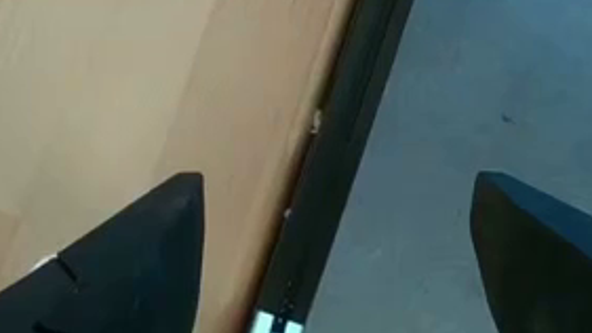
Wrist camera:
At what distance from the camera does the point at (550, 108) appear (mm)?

1084 millimeters

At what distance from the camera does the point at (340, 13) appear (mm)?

280 millimeters

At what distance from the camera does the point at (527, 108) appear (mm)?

1083 millimeters

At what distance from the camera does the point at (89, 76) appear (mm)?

277 millimeters

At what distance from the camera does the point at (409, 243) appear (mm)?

1078 millimeters

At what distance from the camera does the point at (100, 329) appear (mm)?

63 millimeters

